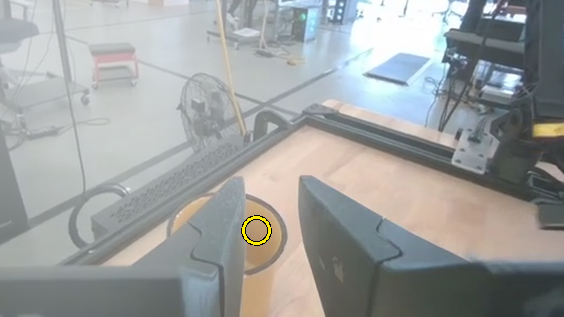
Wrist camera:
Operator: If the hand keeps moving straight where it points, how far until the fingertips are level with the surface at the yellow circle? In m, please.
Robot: For the fingertips to be even with the surface at the yellow circle, the arm must advance 0.218 metres.
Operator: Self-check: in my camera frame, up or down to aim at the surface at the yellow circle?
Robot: To point right at the surface at the yellow circle, the image-frame shift for the gripper is down.
